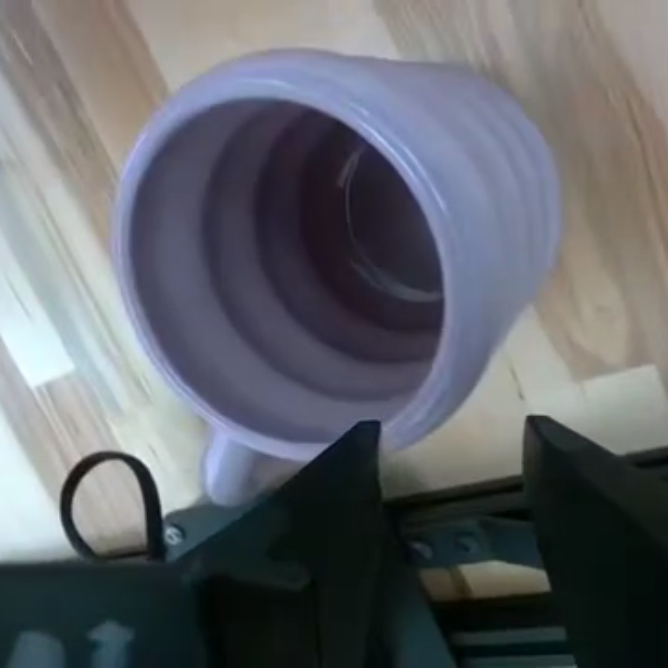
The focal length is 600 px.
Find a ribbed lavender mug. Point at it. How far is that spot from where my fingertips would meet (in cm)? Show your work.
Where the fingertips would meet: pixel (449, 445), depth ≈ 11.0 cm
Ribbed lavender mug: pixel (340, 197), depth ≈ 20.5 cm
Ahead = object depth − fingertip depth = 20.5 − 11.0 = 9.5 cm
Right of the fingertips ≈ -2.8 cm
Down from the fingertips ≈ -6.7 cm
Straight-line distance = √(ahead² + right² + down²) = √(9.5² + (-2.8)² + (-6.7)²) = 12.0 cm
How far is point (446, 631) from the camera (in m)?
0.247
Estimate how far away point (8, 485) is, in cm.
38.1
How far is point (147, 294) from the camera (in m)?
0.136
